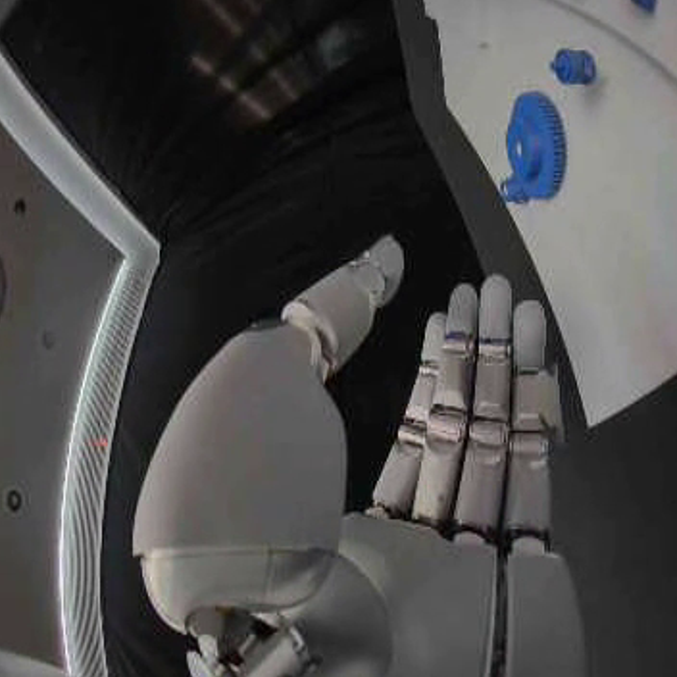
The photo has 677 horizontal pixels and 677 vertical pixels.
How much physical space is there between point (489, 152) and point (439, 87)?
0.624 feet

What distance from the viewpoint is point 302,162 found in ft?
3.753

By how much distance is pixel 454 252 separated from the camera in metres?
0.729

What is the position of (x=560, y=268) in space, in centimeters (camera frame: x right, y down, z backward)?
(16.0, -4.5, -14.5)

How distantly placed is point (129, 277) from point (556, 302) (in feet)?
5.961

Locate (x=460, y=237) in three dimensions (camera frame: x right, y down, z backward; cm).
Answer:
(37.1, -25.6, -73.1)

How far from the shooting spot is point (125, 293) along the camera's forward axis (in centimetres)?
124.3

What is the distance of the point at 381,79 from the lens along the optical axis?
99.4 cm

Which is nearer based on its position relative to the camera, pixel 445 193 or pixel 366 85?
pixel 445 193

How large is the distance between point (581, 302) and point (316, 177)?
3.658ft

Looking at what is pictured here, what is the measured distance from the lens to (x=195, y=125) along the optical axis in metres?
1.064

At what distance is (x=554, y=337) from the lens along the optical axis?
0.600 feet

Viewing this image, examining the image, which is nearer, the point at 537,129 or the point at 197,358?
the point at 537,129

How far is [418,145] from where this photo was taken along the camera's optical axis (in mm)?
924

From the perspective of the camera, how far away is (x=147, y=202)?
1.334 metres

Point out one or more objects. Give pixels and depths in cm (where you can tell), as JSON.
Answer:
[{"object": "small blue peg", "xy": [570, 66]}, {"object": "blue gear", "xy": [533, 143], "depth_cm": 12.2}]

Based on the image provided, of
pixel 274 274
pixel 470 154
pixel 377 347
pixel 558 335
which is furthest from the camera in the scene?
pixel 274 274

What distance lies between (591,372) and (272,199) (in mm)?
1233
